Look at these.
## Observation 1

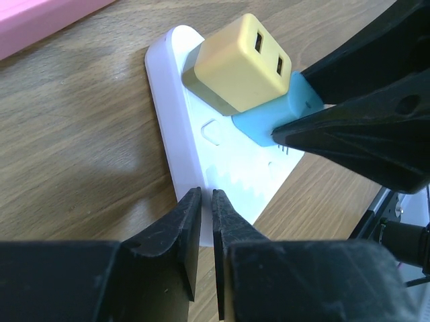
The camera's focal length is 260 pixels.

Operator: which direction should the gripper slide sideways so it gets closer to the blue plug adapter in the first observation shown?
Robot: Right
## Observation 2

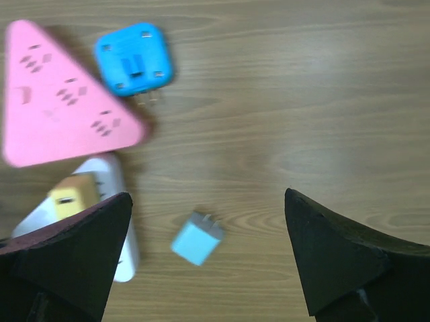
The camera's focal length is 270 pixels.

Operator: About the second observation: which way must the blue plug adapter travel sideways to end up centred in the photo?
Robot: Right
